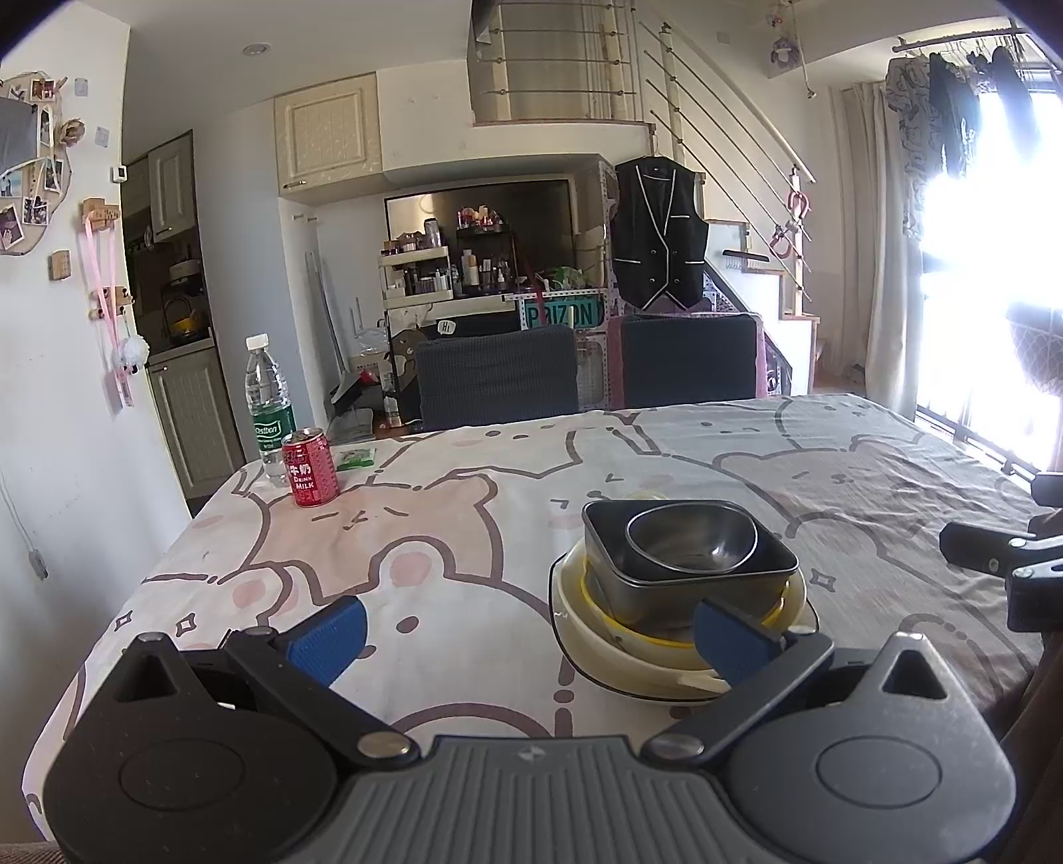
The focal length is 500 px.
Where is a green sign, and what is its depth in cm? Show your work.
Position in the image: (588, 310)
Opposite edges: (521, 315), (603, 310)
Size in pixels = sqrt((603 - 521)^2 + (315 - 310)^2) = 82 px
Actual size ≈ 39.1 cm
Distance from the camera = focal length * actual size / size in pixels = 500 * 39.1 / 82 = 238.4 cm
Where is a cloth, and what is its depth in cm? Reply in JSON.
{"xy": [658, 229], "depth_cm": 202.0}
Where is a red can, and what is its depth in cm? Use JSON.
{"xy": [307, 460], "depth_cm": 61.5}
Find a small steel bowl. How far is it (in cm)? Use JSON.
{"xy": [691, 538], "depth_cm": 37.3}
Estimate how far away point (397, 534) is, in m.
0.56
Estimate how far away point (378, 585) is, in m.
0.47
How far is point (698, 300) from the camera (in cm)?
217.8
